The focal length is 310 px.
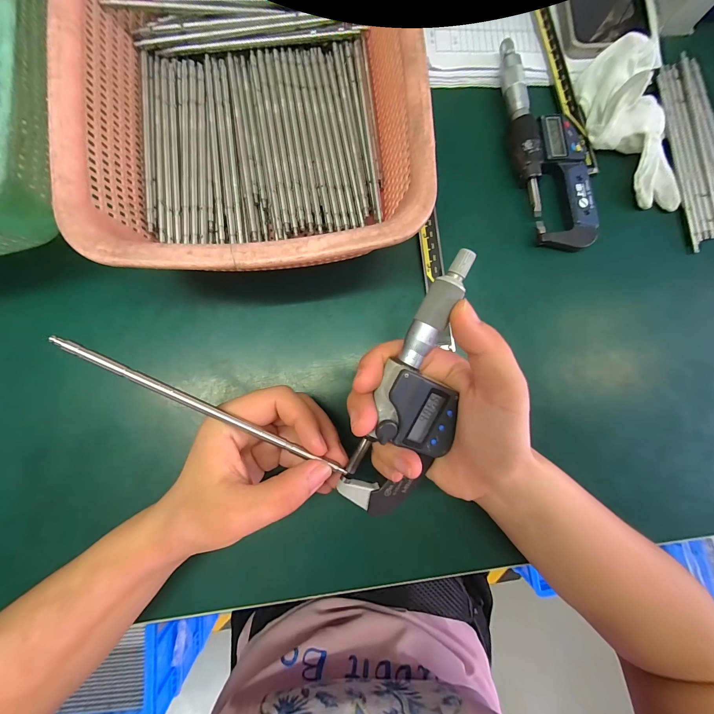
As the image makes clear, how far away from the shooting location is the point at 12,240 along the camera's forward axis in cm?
21.2

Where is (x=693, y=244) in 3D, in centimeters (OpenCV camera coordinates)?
(28.1, -9.4, 25.8)

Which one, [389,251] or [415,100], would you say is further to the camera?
[389,251]

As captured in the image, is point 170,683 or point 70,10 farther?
point 170,683

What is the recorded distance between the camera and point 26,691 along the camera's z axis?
0.537 feet

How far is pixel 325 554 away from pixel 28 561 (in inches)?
8.35

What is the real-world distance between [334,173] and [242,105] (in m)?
0.094

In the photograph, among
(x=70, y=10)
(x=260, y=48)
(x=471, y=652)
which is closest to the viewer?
(x=70, y=10)

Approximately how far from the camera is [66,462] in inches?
9.16

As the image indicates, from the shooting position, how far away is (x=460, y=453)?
178 millimetres

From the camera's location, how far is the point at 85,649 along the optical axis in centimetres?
17.5

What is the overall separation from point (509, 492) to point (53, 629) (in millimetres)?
258

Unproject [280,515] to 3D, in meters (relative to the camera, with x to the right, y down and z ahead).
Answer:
(-0.039, 0.081, 0.157)

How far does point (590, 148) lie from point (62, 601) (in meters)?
0.482

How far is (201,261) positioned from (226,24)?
0.222 m

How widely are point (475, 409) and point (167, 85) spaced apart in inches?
12.90

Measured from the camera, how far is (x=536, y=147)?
0.811ft

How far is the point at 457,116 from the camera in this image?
10.52 inches

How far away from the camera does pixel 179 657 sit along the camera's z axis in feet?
2.139

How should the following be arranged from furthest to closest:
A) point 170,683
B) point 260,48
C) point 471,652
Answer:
point 170,683, point 471,652, point 260,48

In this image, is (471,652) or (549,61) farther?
(471,652)

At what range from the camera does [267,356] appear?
0.244 meters

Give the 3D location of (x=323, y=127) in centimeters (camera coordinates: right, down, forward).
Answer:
(-2.6, -18.1, 24.4)
